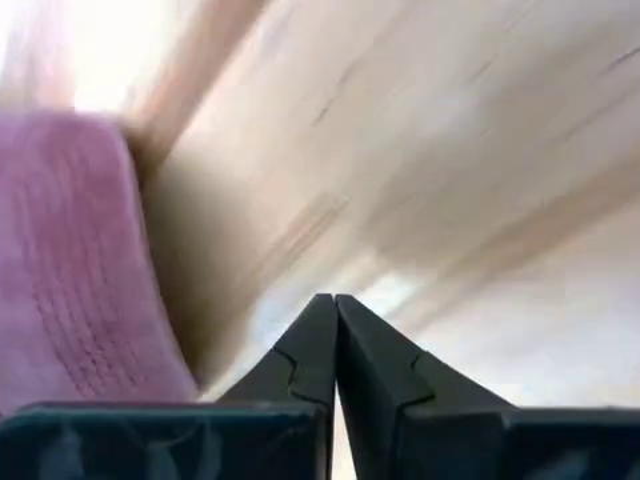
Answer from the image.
Distance of the point at (348, 230) from the lens?
A: 13.0cm B: 61.0cm C: 36.5cm D: 21.8cm
A
camera to the point at (536, 264) distance pls
A: 11.3cm B: 17.5cm C: 27.1cm
A
Depth reading at the point at (586, 180)?
A: 22.6cm B: 10.3cm C: 4.7cm D: 2.2cm
B
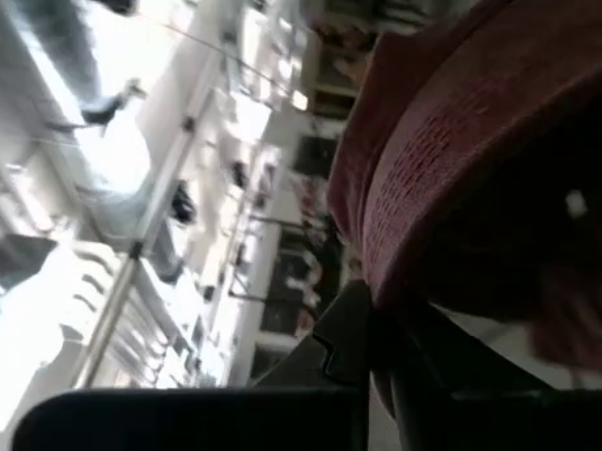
Distance of the point at (507, 97) from the lens?
A: 5.3cm B: 8.0cm
B
camera to the point at (41, 47) distance pls
A: 1574.5cm B: 822.1cm C: 224.1cm D: 429.3cm
C
Depth reading at the point at (107, 100)?
A: 280.4cm B: 417.3cm C: 188.5cm
A
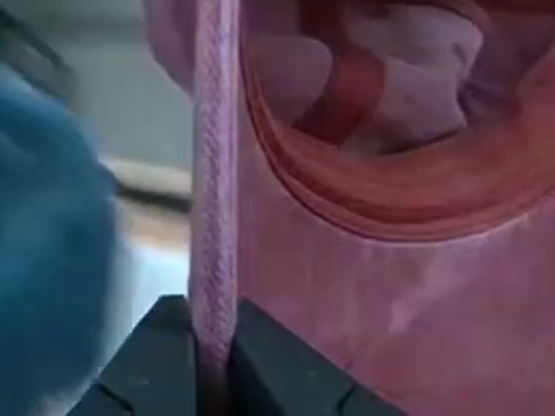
Distance of the point at (293, 370) from the lens?
A: 8.0cm B: 4.2cm C: 15.2cm D: 2.2cm
A
camera to the point at (536, 395) distance pls
A: 17.3cm B: 7.9cm
A
Depth reading at the point at (218, 393)?
A: 15.6cm B: 9.0cm
B
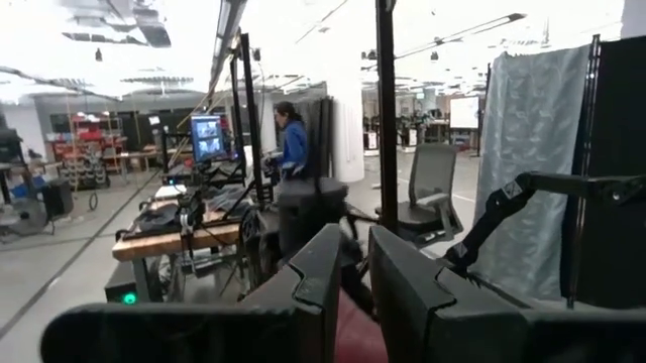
Distance of the point at (41, 330) from the lens?
A: 221.6cm B: 140.6cm
A
camera to the point at (517, 273) distance pls
A: 268.6cm B: 27.2cm C: 58.3cm D: 125.2cm
A
Depth reading at the point at (621, 106)?
A: 193.8cm B: 301.1cm
A
